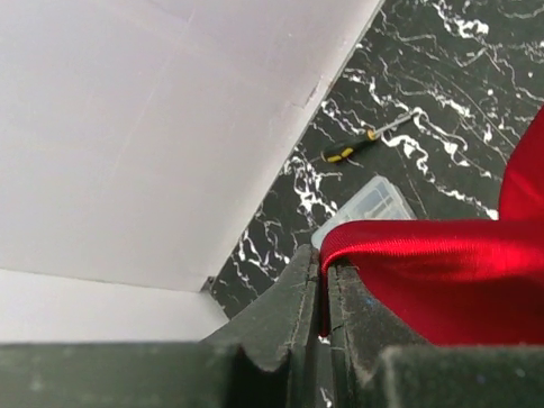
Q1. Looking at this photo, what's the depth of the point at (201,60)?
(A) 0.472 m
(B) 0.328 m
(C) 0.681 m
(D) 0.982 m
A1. C

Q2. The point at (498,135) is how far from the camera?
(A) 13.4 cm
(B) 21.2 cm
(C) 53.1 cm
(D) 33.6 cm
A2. C

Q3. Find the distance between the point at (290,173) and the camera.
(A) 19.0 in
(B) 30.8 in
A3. B

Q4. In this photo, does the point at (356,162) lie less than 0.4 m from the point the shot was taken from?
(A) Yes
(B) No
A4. B

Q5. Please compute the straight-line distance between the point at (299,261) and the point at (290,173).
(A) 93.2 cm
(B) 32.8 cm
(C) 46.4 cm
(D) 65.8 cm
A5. D

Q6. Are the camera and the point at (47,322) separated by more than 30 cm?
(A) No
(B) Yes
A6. B

